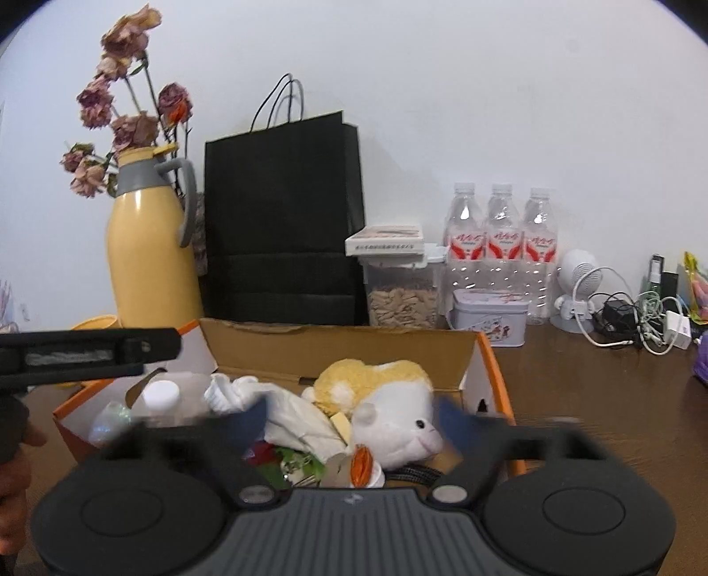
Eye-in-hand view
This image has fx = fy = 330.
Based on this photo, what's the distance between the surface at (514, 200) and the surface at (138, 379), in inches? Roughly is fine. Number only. 23
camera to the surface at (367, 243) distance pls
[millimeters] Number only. 405
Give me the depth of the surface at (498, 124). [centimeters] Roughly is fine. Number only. 44
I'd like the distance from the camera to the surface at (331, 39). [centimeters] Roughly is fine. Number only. 44
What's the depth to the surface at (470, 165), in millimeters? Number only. 479
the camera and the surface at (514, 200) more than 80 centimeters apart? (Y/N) N
